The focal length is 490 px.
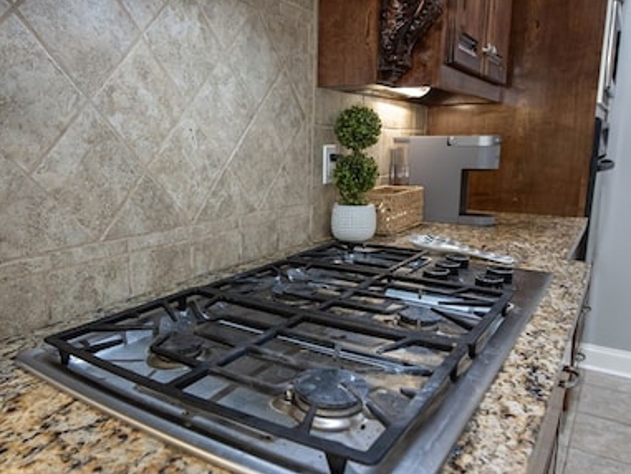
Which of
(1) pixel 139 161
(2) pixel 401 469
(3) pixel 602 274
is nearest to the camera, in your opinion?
(2) pixel 401 469

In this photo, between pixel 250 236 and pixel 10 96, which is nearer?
pixel 10 96

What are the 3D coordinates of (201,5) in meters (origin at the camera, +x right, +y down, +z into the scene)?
(-0.24, -0.48, 0.99)

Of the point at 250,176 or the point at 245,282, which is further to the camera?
the point at 250,176

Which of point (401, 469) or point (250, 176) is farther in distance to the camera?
point (250, 176)

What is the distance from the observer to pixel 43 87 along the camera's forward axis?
2.36 ft

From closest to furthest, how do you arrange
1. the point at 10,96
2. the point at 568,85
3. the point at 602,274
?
the point at 10,96
the point at 568,85
the point at 602,274

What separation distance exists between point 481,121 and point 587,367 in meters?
1.46

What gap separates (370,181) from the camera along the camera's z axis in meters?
1.44

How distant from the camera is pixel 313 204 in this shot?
4.83 feet

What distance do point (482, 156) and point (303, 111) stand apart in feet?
2.63

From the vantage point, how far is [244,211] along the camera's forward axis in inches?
46.8

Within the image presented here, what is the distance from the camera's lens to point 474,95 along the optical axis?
5.96ft

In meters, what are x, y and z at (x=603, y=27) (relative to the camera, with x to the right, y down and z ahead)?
(1.07, -0.79, 1.99)

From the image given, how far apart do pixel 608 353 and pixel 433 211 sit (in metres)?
1.45

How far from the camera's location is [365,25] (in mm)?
1333

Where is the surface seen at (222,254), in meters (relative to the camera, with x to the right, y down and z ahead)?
(-0.22, 0.04, 1.13)

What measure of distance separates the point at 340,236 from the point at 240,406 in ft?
3.11

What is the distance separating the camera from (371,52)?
52.6 inches

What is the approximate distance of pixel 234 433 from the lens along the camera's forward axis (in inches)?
19.0

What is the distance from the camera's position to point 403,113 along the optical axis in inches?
80.8

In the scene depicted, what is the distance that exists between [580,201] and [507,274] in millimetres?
1234

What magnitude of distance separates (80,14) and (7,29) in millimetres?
131
